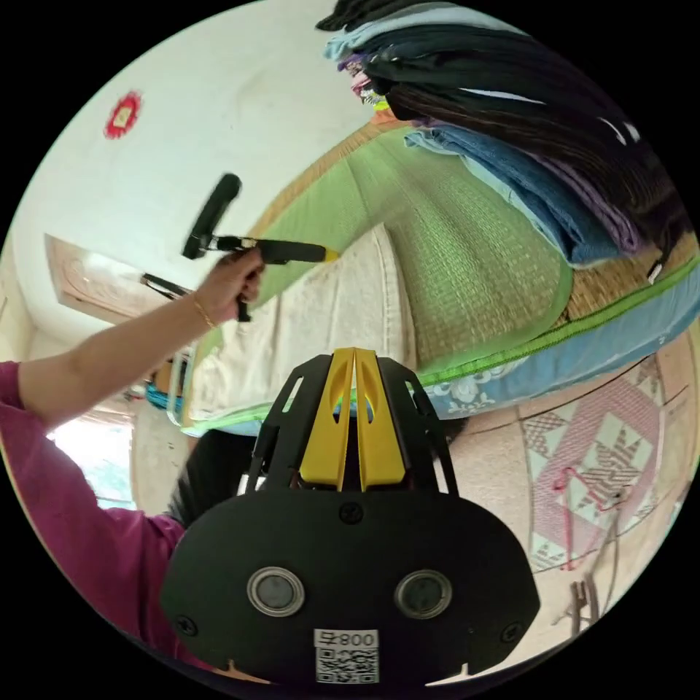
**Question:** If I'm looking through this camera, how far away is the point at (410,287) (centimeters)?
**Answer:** 28.1 centimeters

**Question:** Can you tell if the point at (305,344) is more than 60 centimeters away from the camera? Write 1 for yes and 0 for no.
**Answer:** 0

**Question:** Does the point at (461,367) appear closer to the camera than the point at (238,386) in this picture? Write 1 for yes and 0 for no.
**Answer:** 1

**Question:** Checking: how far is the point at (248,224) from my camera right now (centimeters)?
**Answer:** 108.0 centimeters

